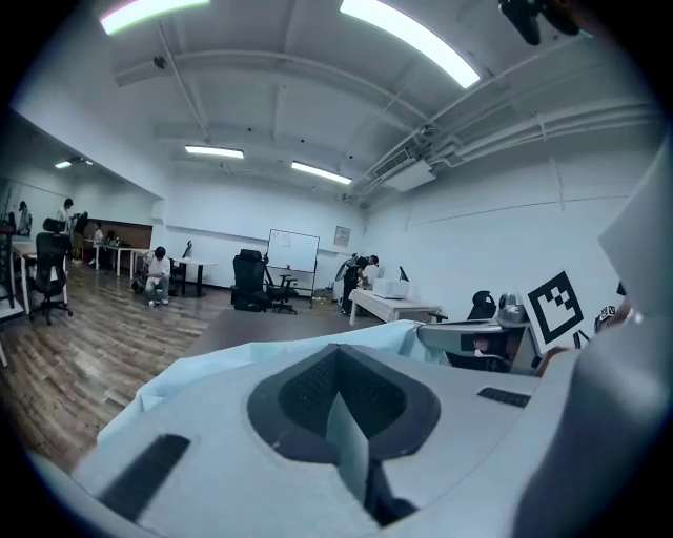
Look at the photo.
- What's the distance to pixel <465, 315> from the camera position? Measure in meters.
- Depth: 1.78 m.
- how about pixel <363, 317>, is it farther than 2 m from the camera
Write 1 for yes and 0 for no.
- 1
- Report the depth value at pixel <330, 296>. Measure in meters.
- Estimated at 4.36 m.
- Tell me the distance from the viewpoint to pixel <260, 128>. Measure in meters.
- 2.23 m or so.
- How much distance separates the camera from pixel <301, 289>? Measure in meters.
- 4.10 m.
